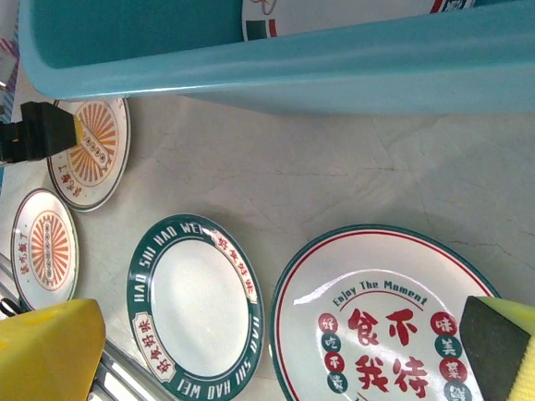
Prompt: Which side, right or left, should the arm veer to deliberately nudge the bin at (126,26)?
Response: left

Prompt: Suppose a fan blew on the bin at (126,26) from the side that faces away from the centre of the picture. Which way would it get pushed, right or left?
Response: right

